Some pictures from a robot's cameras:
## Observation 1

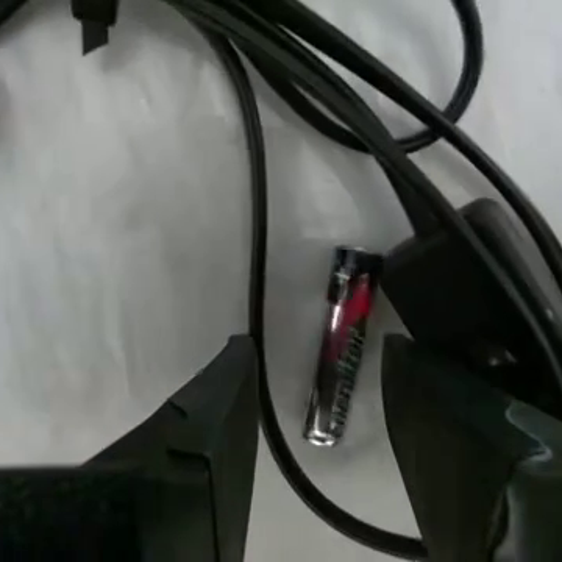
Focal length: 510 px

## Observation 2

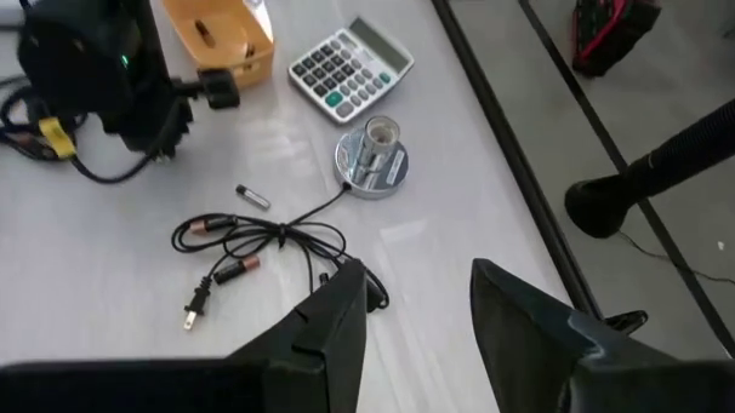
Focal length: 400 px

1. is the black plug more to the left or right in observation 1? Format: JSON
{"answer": "right"}
